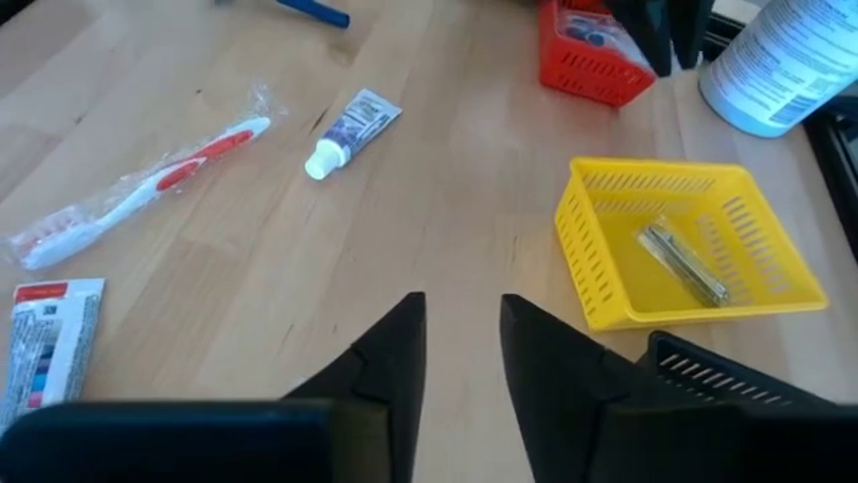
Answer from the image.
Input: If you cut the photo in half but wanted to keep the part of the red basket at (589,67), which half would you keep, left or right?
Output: right
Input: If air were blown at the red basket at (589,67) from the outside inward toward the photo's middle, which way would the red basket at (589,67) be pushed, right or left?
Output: left
